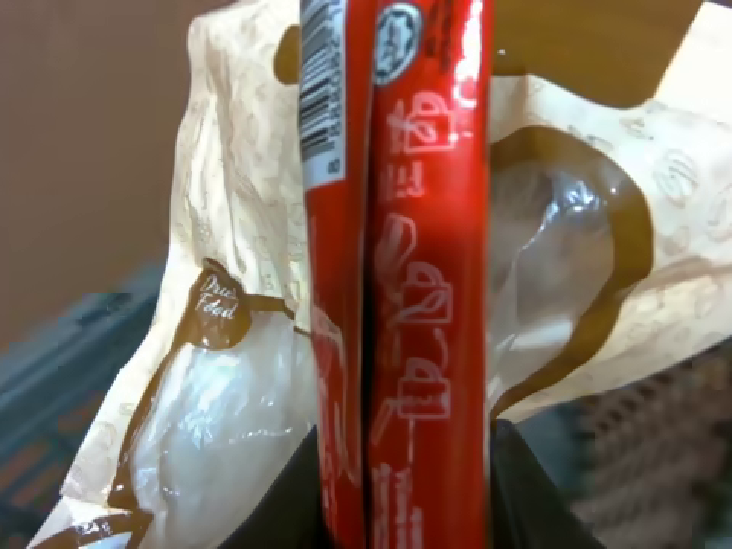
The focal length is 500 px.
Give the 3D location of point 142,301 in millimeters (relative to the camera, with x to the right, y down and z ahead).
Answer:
(-114, 14, 262)

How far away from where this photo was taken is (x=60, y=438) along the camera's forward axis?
0.262 m

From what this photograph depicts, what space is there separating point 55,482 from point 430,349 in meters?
0.291

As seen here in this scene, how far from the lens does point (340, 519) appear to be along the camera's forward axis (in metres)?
0.068

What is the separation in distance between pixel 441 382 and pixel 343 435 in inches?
0.61

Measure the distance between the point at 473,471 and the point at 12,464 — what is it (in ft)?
0.878

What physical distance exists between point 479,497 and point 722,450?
23.8 cm

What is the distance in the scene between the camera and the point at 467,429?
63mm

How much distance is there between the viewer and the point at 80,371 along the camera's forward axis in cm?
25.2

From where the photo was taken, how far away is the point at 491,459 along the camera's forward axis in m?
0.070

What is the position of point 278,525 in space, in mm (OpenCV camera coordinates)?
(-11, 31, 62)

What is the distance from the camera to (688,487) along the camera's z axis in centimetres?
23.5

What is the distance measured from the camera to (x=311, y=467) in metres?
0.075

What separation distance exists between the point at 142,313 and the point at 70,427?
0.228 feet

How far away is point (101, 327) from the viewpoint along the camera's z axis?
25.2 cm

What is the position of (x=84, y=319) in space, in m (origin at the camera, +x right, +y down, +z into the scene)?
(-0.135, 0.022, 0.248)

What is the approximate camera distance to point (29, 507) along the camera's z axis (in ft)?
0.880
